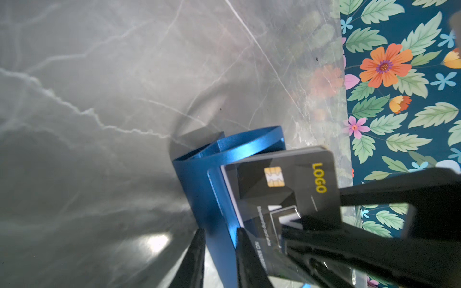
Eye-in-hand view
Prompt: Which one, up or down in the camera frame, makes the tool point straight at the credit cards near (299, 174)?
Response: up

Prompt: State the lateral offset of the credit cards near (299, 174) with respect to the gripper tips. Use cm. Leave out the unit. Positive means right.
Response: 3.8

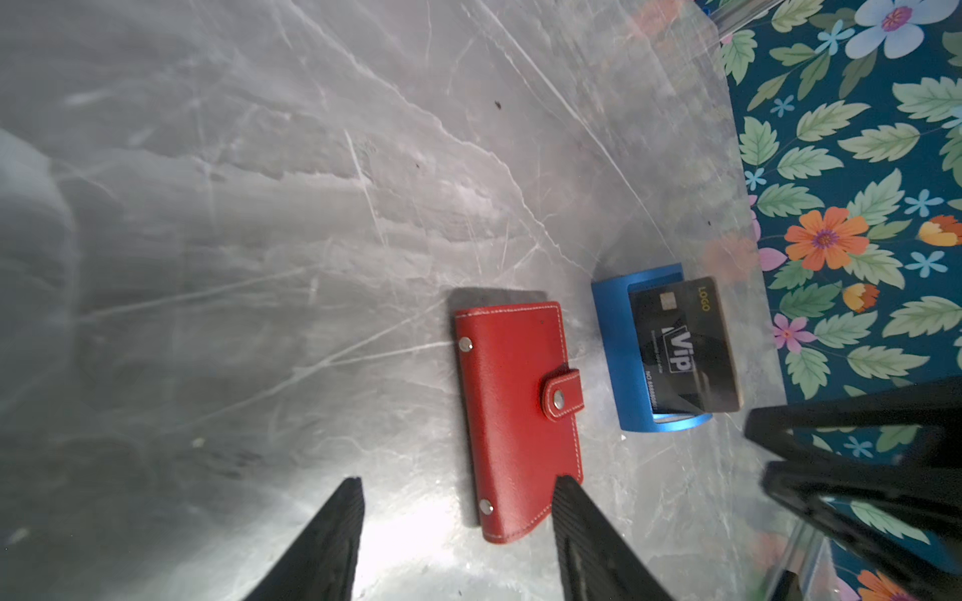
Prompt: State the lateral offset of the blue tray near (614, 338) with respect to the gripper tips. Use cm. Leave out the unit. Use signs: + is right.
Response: 11.2

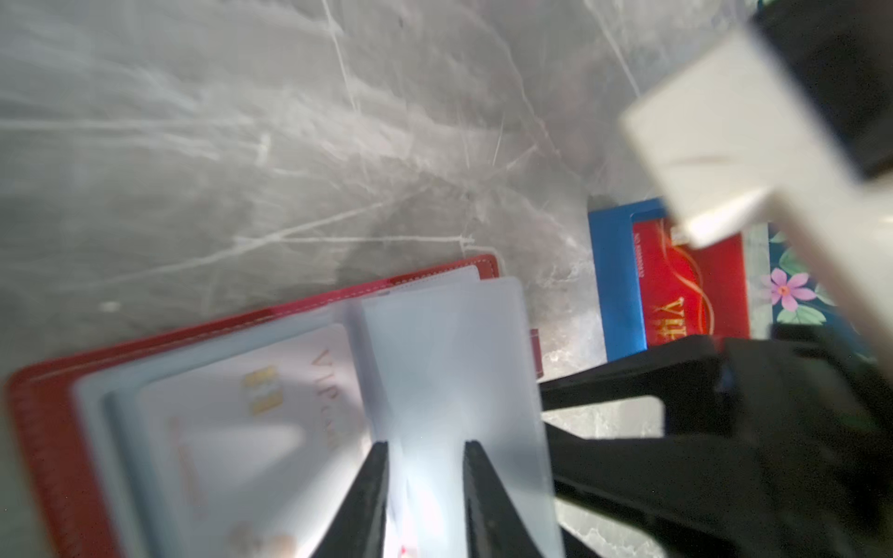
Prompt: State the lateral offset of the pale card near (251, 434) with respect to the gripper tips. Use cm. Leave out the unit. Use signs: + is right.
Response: -5.1

